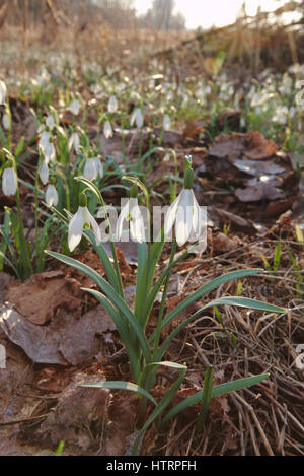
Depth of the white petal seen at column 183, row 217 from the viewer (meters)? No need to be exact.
0.25 m
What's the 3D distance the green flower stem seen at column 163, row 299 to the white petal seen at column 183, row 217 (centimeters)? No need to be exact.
4 cm
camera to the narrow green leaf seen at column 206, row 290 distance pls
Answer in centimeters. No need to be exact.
27 cm
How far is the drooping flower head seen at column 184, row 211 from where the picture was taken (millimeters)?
247 mm
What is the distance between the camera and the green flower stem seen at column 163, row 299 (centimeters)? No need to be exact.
27 cm
